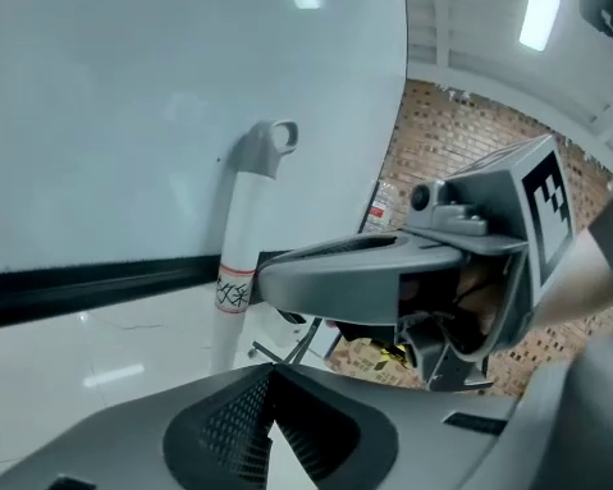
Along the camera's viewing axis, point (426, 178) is 1.4 m out.
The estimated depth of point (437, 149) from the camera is 1.4 m.
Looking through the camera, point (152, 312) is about 1.0 m away.
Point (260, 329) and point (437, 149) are 2.0 m apart.
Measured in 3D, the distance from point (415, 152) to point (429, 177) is 0.2 m.
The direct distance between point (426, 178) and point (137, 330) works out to 2.2 m.
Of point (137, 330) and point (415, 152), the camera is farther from point (415, 152).
